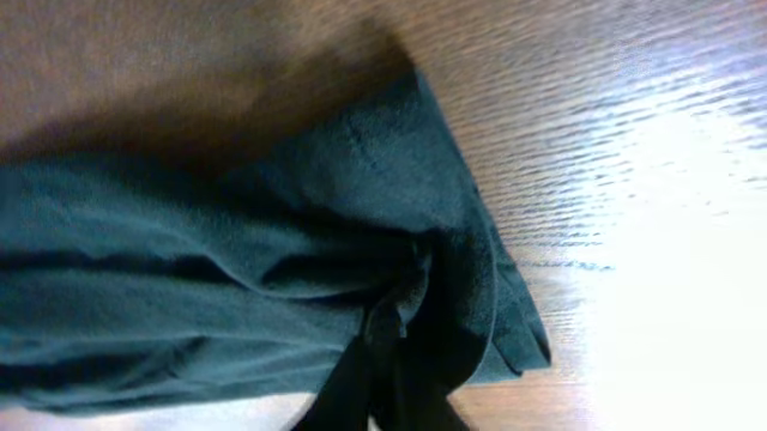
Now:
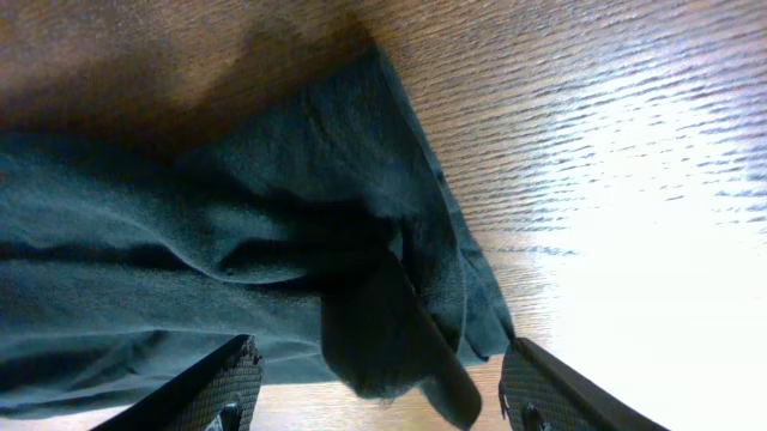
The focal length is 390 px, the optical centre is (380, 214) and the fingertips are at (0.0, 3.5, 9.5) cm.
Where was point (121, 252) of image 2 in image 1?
[168, 262]
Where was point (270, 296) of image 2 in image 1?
[313, 308]
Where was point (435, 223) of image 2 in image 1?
[471, 239]
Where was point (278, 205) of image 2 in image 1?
[317, 222]
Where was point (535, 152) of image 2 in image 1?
[571, 168]
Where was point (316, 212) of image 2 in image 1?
[354, 229]
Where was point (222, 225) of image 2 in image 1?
[264, 241]
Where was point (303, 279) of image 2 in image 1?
[341, 295]
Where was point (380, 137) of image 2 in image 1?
[418, 156]
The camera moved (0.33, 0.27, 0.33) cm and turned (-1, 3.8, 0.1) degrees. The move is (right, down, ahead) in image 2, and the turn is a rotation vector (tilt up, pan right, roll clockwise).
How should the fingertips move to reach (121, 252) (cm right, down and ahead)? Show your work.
Match in image 1: (168, 262)
Lens distortion: small
With the camera's turn undone = (168, 262) rotated by (1, -3.8, -0.1) degrees = (134, 257)
Shift in x = 134 − 121 = 13 px
Pixels from centre = 134 − 380 = -246 px
Depth = (focal length × move right − pixels from centre × move ahead) ÷ shift = (390 × 0.33 − (-246) × 0.33) ÷ 13 = (128.7 − (-81.18)) ÷ 13 = 209.88 ÷ 13 = 16.1 cm
Right of the camera = (x − centre x) × depth ÷ focal length = (121 − 380) × 16.1 ÷ 390 = -10.7 cm
Down from the camera = (y − centre y) × depth ÷ focal length = (252 − 214) × 16.1 ÷ 390 = 1.6 cm
From the fingertips = (right, down, depth) − fingertips = (-10.7, 1.6, 16.1) − (0.0, 3.5, 9.5) = (-10.7, -1.9, 6.6) cm
Would closing now pinch that exact spot? no
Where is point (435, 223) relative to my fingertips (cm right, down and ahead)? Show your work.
Match in image 1: (471, 239)
Lens distortion: small
With the camera's turn undone = (471, 239) rotated by (1, -3.8, -0.1) degrees = (444, 232)
Shift in x = 444 − 435 = 9 px, too small to triangulate
Depth ≈ 13.6 cm
Right of the camera = (x − centre x) × depth ÷ focal length = (435 − 380) × 13.6 ÷ 390 = 1.9 cm
Down from the camera = (y − centre y) × depth ÷ focal length = (223 − 214) × 13.6 ÷ 390 = 0.3 cm
From the fingertips = (right, down, depth) − fingertips = (1.9, 0.3, 13.6) − (0.0, 3.5, 9.5) = (1.9, -3.2, 4.1) cm
Would closing now pinch that exact spot? no
